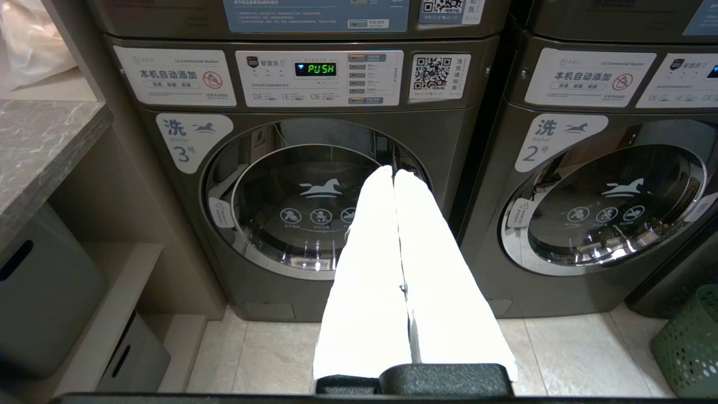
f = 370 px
What is the distance between the basket at (689, 337) and the point at (662, 352), measured point to point? (in centimeters) 14.1 cm.
depth from camera for the point at (150, 175)
(in centimeters) 82.1 cm.
